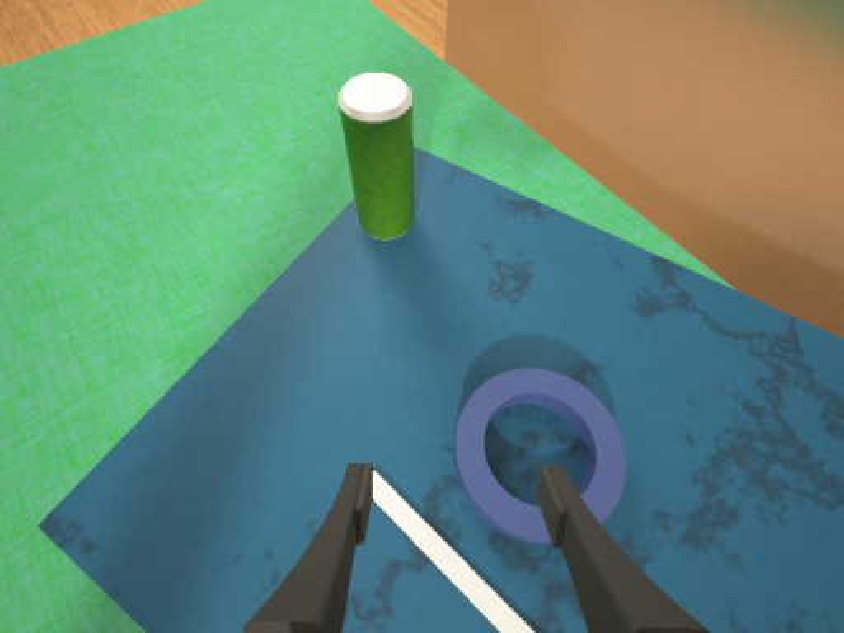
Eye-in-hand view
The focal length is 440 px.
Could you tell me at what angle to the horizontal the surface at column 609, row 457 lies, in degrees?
0 deg.
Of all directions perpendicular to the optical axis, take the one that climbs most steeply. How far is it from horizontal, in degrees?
29 deg.
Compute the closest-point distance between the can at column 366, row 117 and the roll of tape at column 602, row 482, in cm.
16 cm.
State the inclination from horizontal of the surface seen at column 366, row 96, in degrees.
0 deg.
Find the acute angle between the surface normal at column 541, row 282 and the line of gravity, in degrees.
0 deg.
